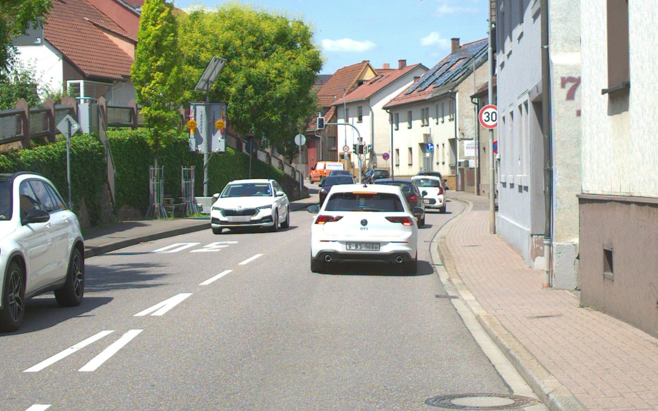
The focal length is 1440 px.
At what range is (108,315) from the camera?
16216mm

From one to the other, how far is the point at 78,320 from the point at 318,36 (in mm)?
48964

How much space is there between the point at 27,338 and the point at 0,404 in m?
4.32

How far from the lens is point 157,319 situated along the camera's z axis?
614 inches

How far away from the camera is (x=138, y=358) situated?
40.1 feet

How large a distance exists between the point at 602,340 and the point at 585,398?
3.30m

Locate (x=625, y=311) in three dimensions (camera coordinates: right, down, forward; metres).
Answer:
(2.94, 1.05, 14.24)

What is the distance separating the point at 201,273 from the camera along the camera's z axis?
76.8 ft

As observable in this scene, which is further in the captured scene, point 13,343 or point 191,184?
point 191,184

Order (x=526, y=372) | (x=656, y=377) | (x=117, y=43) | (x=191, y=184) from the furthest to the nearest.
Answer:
(x=117, y=43)
(x=191, y=184)
(x=526, y=372)
(x=656, y=377)

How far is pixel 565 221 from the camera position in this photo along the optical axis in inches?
786

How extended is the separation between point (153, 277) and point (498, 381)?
12.1 m

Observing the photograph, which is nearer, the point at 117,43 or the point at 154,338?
the point at 154,338

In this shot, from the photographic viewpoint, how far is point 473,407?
390 inches

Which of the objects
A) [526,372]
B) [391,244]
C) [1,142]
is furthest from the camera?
[1,142]

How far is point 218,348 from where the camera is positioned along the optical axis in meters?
13.1

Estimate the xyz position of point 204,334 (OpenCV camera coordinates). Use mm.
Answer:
(-1232, 1268, 14288)

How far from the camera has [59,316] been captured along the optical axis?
53.6 feet

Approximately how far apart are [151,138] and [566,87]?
93.8 ft

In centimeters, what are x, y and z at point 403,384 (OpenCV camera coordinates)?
(57, 136, 1097)

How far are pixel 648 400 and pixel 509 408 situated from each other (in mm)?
1036

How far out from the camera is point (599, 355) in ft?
38.9

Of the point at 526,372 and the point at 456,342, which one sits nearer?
the point at 526,372
